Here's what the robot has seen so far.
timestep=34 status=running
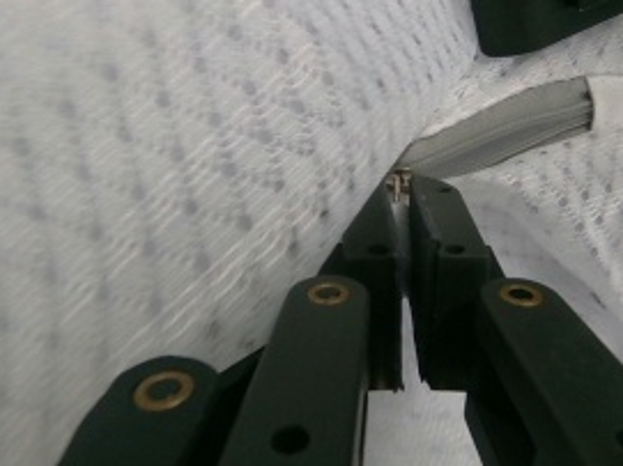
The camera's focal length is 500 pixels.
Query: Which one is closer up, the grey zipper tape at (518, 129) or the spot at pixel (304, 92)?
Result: That would be the spot at pixel (304, 92).
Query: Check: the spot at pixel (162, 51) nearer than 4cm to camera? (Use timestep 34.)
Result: no
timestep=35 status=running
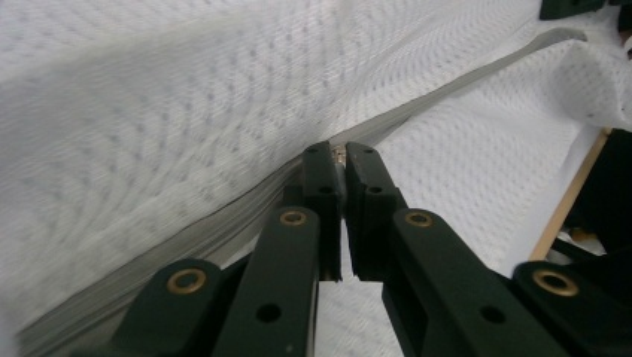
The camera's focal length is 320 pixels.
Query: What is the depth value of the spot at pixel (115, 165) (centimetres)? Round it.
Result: Roughly 8cm.
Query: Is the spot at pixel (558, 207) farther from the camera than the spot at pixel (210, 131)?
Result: yes
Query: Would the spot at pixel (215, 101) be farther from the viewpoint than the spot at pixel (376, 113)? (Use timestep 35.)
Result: no
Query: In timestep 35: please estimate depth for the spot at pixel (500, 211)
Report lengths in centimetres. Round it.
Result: It's about 19cm away.
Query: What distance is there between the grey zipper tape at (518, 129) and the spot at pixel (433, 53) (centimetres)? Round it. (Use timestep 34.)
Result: Roughly 3cm in a straight line.
